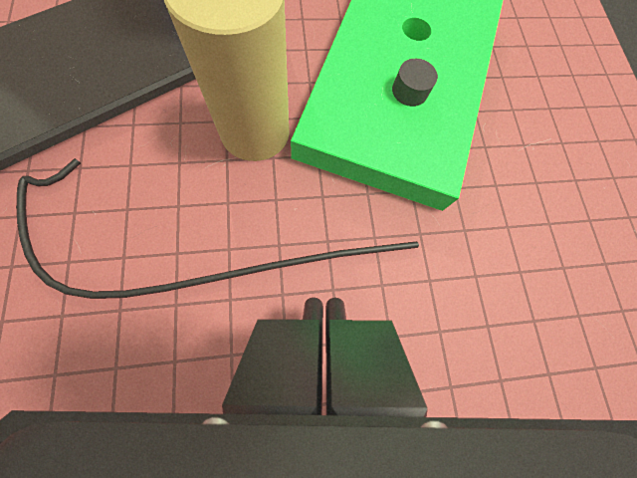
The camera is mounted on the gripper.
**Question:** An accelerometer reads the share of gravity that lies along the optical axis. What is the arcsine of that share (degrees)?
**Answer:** 74°

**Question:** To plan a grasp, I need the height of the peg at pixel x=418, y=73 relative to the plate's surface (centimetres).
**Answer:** 1.1 centimetres

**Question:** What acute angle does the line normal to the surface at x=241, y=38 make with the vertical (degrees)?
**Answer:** 90°

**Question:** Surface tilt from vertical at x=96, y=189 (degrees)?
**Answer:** 90°

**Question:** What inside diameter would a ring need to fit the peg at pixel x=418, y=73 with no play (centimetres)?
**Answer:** 1.9 centimetres

